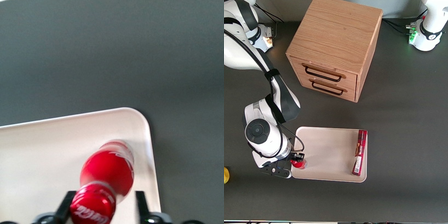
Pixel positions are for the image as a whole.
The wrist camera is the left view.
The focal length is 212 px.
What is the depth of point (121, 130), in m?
0.305
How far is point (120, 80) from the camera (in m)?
0.306
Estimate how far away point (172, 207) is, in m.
0.304
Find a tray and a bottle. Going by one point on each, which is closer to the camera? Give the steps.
Tray: at (20, 162), depth ≈ 31.8 cm
Bottle: at (106, 173), depth ≈ 16.5 cm
Depths: 16.5 < 31.8
Closer to the camera: bottle
